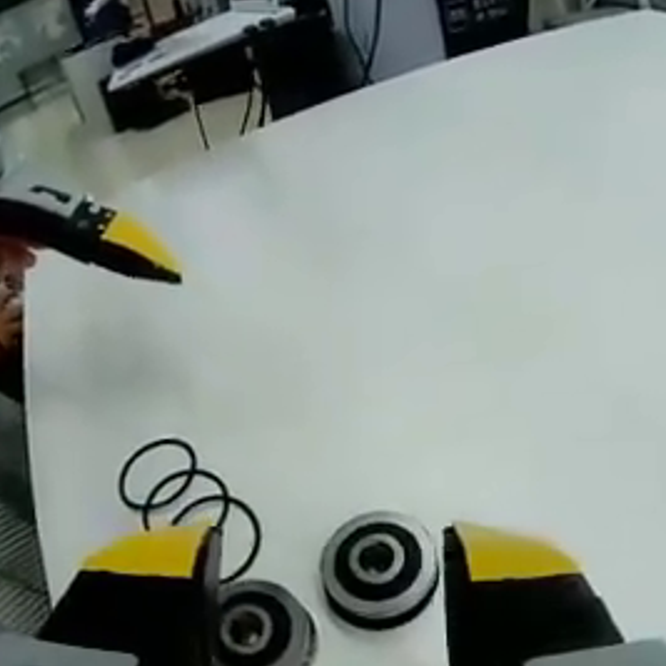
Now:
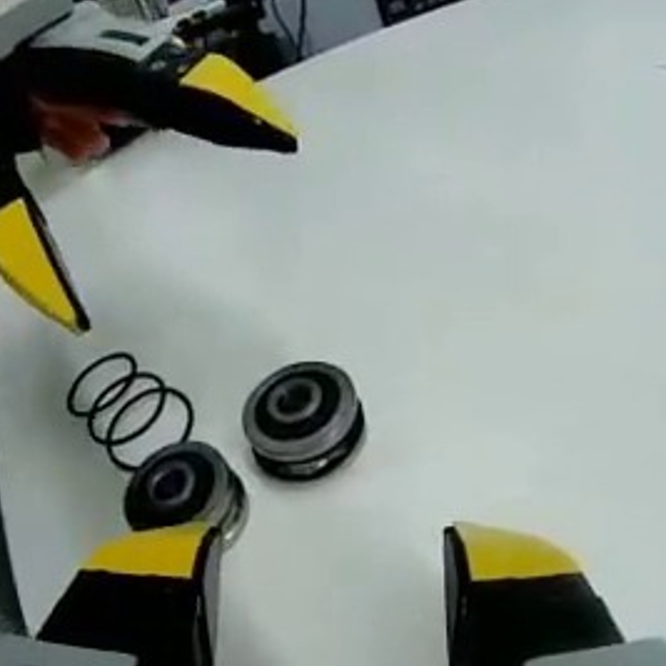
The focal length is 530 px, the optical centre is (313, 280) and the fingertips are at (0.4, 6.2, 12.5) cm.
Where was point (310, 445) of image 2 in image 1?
[389, 604]
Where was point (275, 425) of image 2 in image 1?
[356, 582]
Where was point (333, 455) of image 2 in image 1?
[408, 613]
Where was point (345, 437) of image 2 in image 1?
[422, 596]
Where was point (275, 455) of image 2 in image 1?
[351, 605]
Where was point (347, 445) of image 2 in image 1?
[422, 601]
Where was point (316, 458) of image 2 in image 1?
[390, 611]
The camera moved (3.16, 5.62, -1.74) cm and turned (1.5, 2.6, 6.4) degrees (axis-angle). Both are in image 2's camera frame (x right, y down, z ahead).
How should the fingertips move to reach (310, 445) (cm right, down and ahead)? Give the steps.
Same point in image 1: (389, 604)
Lens distortion: too large to triangulate
Depth by eye ≈ 16.7 cm
Right of the camera ≈ -0.1 cm
Down from the camera ≈ 5.4 cm
Offset = (right, down, depth) - fingertips = (-0.1, 5.4, 16.7) - (0.4, 6.2, 12.5) = (-0.5, -0.8, 4.2) cm
If I closed now, would that point be between the fingertips? no
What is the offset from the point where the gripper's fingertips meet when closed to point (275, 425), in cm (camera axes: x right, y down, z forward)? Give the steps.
Same point in image 1: (356, 582)
Lens distortion: too large to triangulate
Depth by eye ≈ 17.5 cm
Right of the camera = (x - centre x) × depth / focal length = (275 - 313) × 17.5 / 530 = -1.3 cm
Down from the camera = (y - centre y) × depth / focal length = (425 - 280) × 17.5 / 530 = 4.8 cm
Offset = (right, down, depth) - fingertips = (-1.3, 4.8, 17.5) - (0.4, 6.2, 12.5) = (-1.7, -1.4, 5.0) cm
If I closed now, would that point be between the fingertips? no
